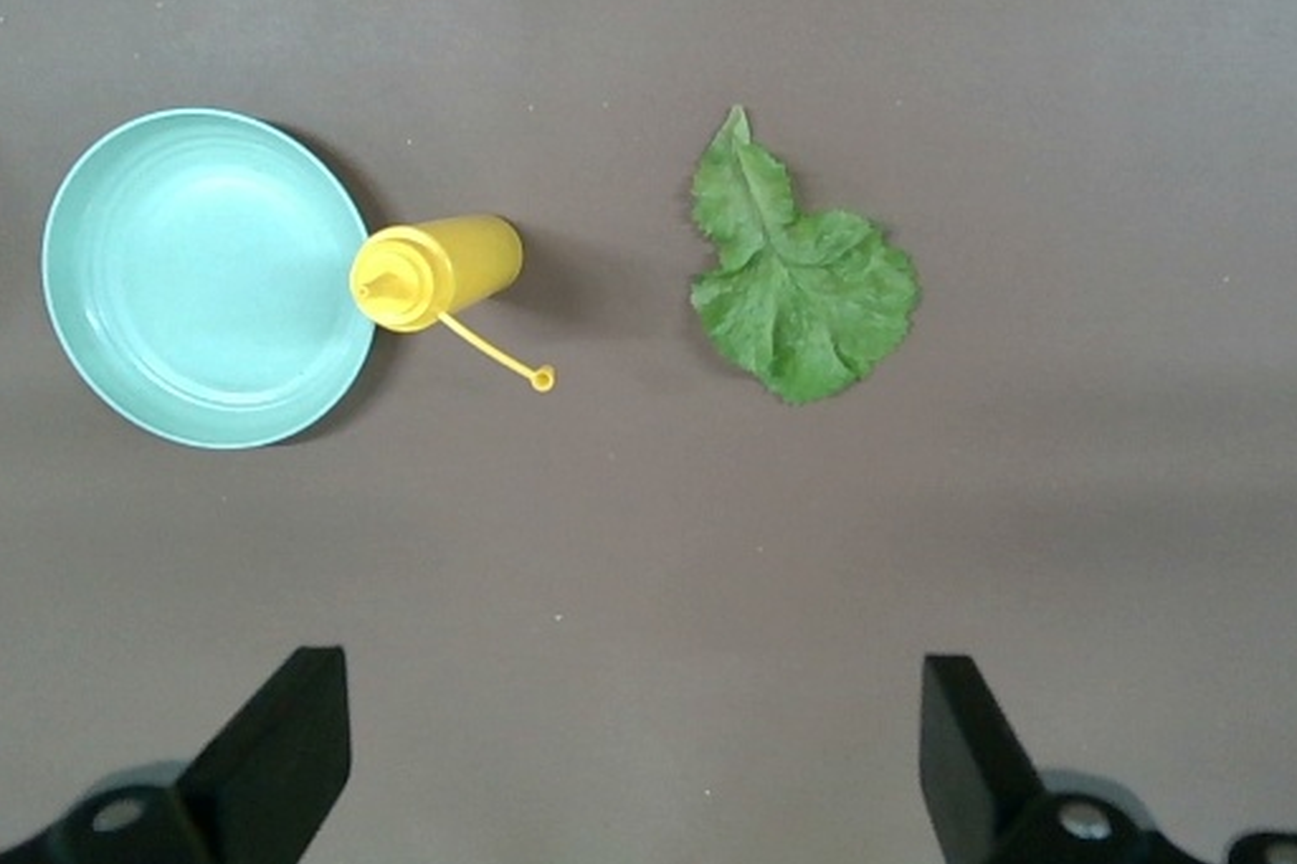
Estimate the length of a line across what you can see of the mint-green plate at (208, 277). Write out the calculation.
True span ≈ 19.6 cm
Opposite edges: (193, 111), (218, 447)
Apparent span = √((218 - 193)² + (447 - 111)²) = 337 px
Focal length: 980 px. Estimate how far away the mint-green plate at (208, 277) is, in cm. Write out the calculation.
Distance = focal length × true span / apparent span = 980 × 19.6 / 337 = 57.0 cm
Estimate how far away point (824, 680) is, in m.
0.611
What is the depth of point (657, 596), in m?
0.607
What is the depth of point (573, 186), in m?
0.568
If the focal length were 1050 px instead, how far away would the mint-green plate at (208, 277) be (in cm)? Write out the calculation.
Distance = focal length × true span / apparent span = 1050 × 19.6 / 337 = 61.1 cm
